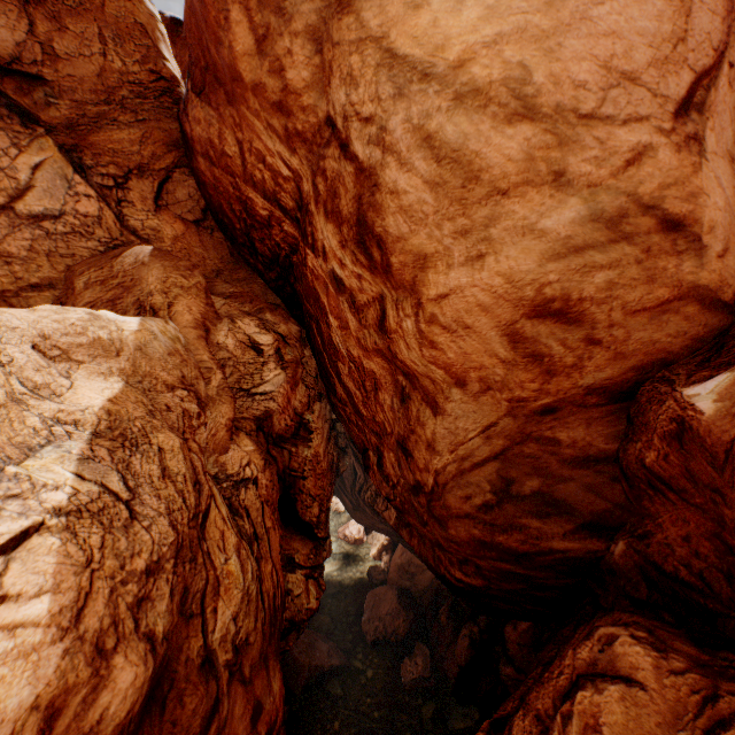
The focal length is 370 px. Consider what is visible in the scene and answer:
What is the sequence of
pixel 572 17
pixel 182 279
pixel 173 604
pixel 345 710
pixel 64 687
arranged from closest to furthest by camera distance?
pixel 64 687
pixel 173 604
pixel 572 17
pixel 182 279
pixel 345 710

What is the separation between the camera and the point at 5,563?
14.3 ft

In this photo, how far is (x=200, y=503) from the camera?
810 centimetres

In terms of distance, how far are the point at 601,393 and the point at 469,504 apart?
453 cm

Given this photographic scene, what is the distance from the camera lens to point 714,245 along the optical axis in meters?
7.70

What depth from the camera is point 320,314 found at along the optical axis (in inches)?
511

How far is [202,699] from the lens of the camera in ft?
18.5

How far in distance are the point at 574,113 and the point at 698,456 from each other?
23.4 ft

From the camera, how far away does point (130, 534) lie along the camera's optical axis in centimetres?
564

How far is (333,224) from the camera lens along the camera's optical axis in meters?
10.1

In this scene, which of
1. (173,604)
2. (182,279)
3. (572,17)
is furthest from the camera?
(182,279)

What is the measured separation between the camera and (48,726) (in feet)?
13.4

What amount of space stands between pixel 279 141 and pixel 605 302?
9.76 metres

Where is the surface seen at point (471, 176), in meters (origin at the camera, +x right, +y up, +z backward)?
(2.09, 3.84, -7.38)

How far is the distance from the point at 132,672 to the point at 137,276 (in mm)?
10447

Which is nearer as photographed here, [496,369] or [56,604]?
[56,604]

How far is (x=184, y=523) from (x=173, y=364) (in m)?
4.47

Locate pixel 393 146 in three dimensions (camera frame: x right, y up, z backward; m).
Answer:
(0.55, 4.69, -7.79)

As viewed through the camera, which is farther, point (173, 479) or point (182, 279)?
point (182, 279)

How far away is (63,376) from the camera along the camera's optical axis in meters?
7.35

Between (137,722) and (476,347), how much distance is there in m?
8.50

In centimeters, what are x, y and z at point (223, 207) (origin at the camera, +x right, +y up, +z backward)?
(-616, 685, -1572)

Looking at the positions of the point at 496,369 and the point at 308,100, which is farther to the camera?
the point at 308,100
